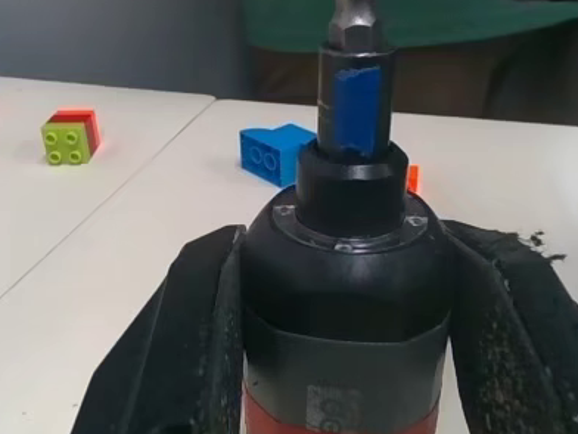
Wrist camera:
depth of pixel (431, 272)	3.2 inches
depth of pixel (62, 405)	10.0 inches
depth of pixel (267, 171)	16.9 inches
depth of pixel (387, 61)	3.0 inches
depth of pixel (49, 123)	17.8 inches
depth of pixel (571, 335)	2.6 inches
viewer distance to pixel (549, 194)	15.9 inches
